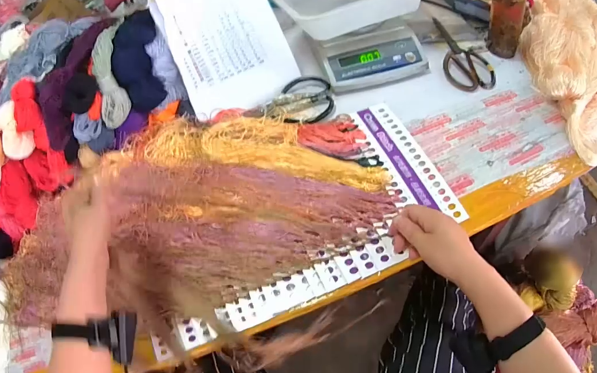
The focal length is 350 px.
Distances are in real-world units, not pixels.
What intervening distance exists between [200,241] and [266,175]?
0.136 m

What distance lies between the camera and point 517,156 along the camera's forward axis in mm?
484

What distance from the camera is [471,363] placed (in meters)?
0.325

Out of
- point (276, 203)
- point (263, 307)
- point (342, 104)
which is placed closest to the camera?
point (263, 307)

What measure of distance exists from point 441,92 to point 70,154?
660 mm

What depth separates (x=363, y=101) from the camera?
23.68 inches

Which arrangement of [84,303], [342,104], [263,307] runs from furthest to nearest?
[342,104]
[263,307]
[84,303]

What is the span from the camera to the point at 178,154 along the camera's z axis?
0.572 meters

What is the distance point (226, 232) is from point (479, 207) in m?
0.361

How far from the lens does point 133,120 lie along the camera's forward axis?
0.553 metres

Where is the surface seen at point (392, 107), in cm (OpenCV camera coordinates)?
(16.0, -13.9, 58.2)

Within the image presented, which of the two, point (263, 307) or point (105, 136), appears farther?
point (105, 136)

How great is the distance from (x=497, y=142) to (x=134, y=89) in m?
0.602

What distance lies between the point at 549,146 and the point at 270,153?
46.9cm

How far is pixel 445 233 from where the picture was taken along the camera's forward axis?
0.365 meters

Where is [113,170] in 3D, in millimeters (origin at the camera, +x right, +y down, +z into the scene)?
(-316, -36, 550)

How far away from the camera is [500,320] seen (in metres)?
0.304

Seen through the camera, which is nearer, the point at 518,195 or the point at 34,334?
the point at 518,195

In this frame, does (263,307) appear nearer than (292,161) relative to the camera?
Yes

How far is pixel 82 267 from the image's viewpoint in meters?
0.313

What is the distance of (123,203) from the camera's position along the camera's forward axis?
20.99 inches

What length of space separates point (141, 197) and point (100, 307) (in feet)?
0.799

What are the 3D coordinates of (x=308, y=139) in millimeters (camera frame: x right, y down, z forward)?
(16, -74, 552)
